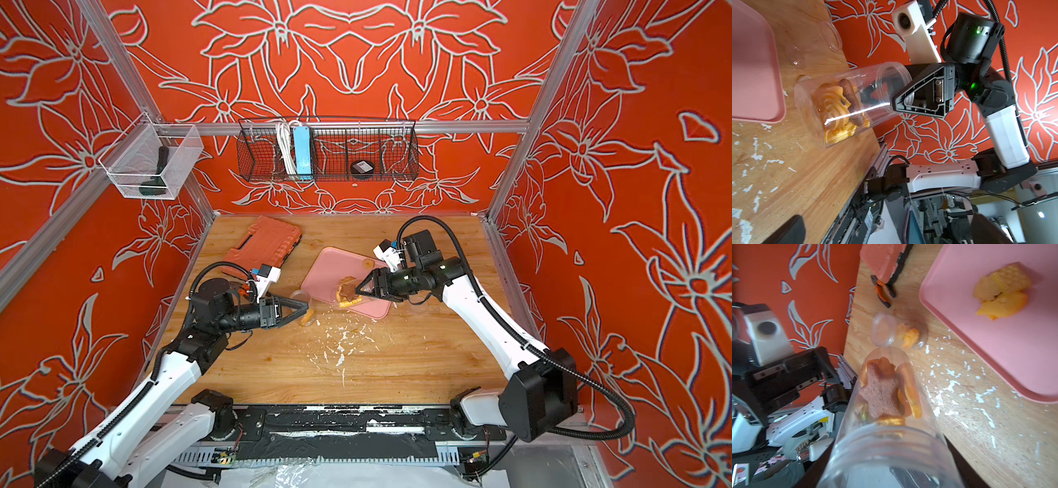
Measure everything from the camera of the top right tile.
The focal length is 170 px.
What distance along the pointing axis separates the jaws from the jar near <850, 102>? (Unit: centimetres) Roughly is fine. Roughly 10 cm ahead of the tips.
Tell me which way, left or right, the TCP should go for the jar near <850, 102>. I'm going with left.
